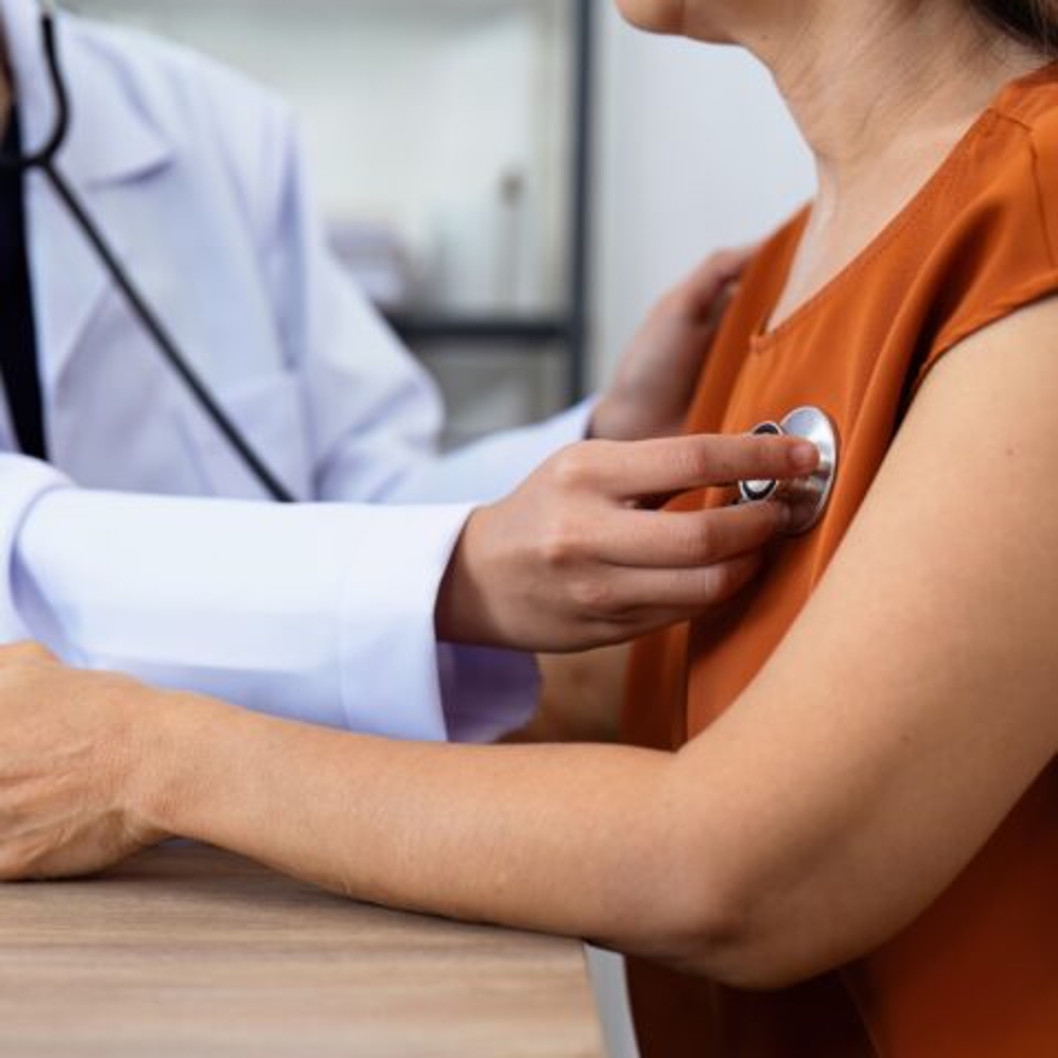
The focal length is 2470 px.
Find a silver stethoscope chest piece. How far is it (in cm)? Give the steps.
Position in the image: (812, 483)
Edge pixels: (787, 534), (814, 408)
Apparent size = √((814 - 787)² + (534 - 408)²) = 129 px
Actual size ≈ 4.5 cm
Depth = focal length · actual size / apparent size = 2470 · 4.5 / 129 = 86.2 cm
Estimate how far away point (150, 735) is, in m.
0.847
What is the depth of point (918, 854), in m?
0.766
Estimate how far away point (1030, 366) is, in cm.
77.6
